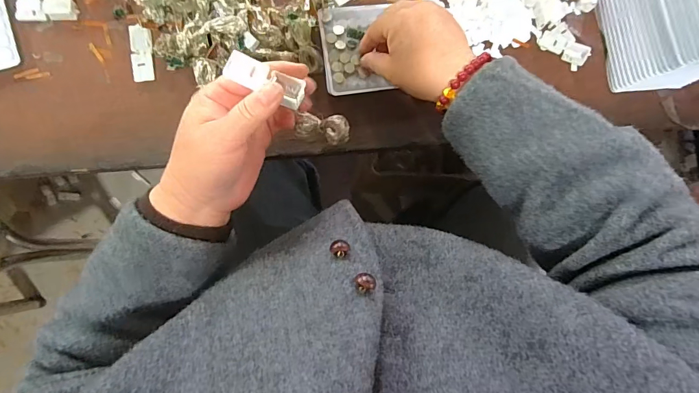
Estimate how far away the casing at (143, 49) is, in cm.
39.0
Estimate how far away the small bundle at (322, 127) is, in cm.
33.1
